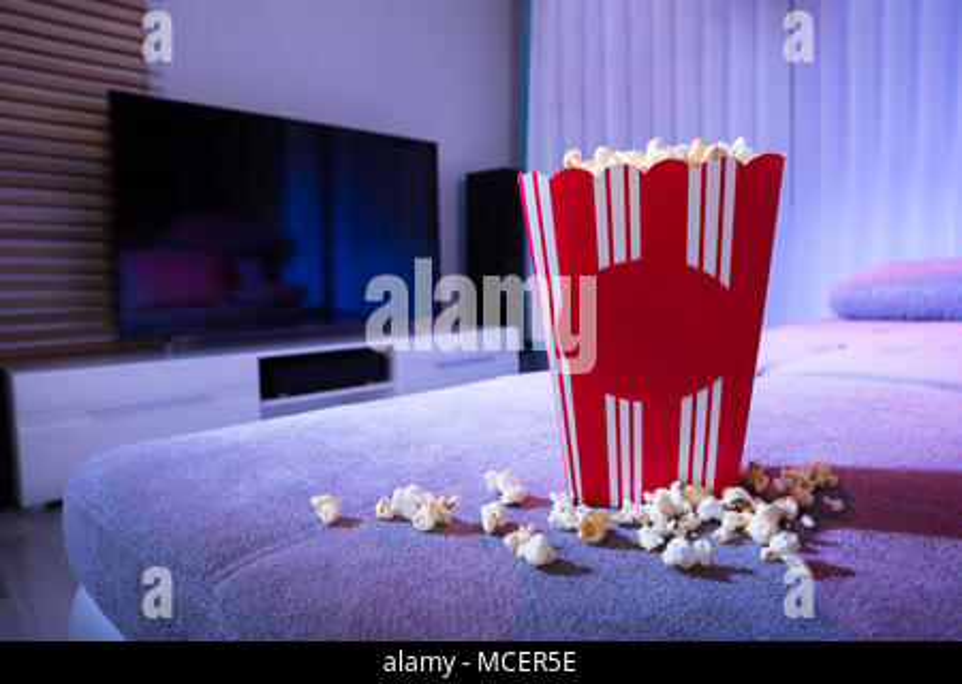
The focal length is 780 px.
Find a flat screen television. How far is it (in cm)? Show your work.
Location: (259, 216)
Edges: (114, 212), (435, 221)
Apparent size = √((435 − 114)² + (221 − 212)²) = 321 px
True size ≈ 107.0 cm
Depth = focal length × true size ÷ apparent size = 780 × 107.0 ÷ 321 = 260.0 cm
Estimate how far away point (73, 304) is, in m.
2.391
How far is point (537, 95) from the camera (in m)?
3.539
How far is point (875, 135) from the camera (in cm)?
253.4
